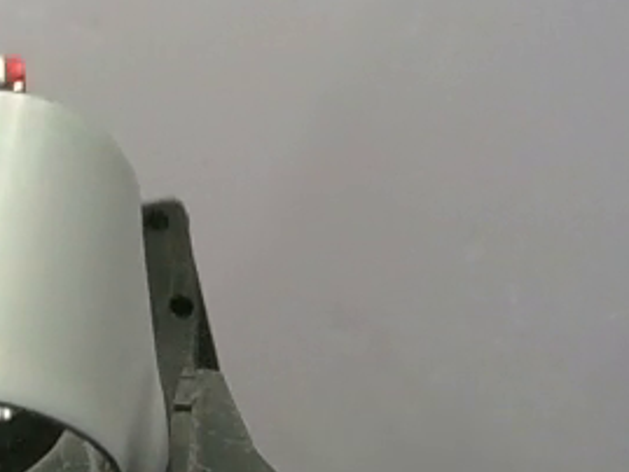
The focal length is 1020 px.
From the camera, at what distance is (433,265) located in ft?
2.408

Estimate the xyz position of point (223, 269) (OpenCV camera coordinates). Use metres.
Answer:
(-0.068, 0.025, 0.733)

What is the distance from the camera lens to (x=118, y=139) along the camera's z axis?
28.45 inches

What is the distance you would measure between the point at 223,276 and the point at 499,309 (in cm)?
19.8

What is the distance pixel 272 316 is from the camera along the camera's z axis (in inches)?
29.02

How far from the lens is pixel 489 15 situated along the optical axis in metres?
0.716

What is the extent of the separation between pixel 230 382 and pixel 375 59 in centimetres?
25.3

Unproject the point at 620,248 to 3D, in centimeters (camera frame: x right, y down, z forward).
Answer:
(21.2, 1.0, 73.5)

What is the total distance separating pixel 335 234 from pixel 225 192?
8.4cm

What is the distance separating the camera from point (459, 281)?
736 mm

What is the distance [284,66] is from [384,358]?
0.221m

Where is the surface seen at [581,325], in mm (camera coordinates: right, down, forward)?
(187, 65, 740)

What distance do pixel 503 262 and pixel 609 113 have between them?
12.5cm

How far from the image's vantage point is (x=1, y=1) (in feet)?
2.336

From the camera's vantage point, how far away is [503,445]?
2.459ft

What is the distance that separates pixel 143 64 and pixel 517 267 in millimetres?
302

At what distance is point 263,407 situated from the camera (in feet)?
2.442

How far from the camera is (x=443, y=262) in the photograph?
734 mm
